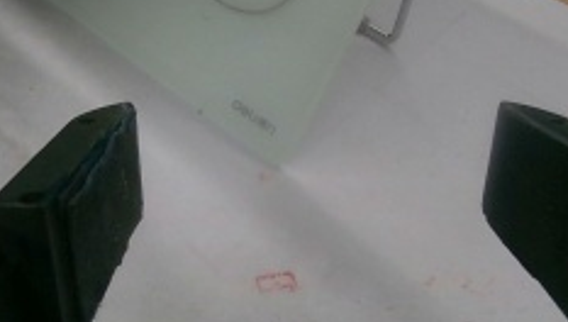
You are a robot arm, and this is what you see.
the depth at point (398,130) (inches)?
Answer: about 9.9 inches
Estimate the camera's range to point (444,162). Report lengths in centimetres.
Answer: about 24.2 centimetres
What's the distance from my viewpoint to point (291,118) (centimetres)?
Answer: about 21.5 centimetres
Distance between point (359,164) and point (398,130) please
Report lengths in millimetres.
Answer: about 35 millimetres
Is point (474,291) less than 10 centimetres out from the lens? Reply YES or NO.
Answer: NO
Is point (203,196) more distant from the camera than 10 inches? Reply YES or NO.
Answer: NO
